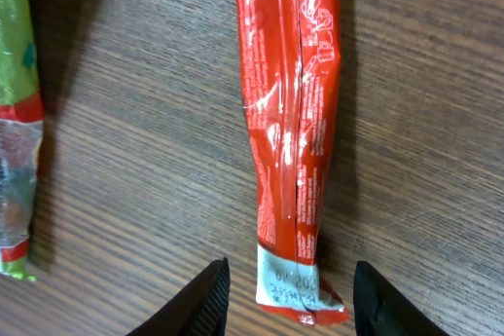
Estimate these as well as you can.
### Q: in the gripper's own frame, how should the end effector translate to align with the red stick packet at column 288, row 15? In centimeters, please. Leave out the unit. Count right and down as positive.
(-0.1, -7.1)

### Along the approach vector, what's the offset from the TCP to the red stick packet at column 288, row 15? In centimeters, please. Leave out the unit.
2.4

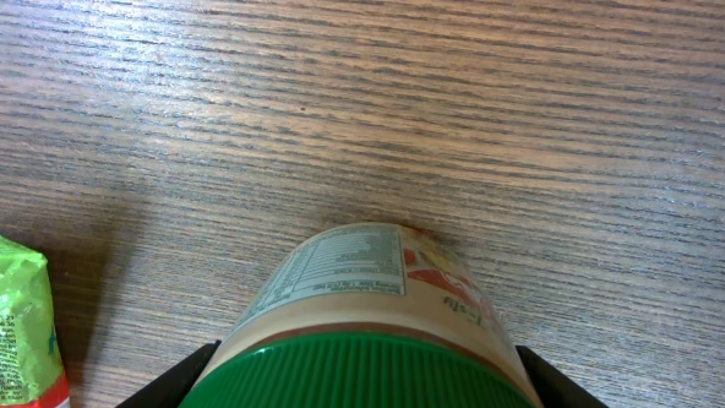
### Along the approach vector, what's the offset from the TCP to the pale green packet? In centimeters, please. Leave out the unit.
1.6

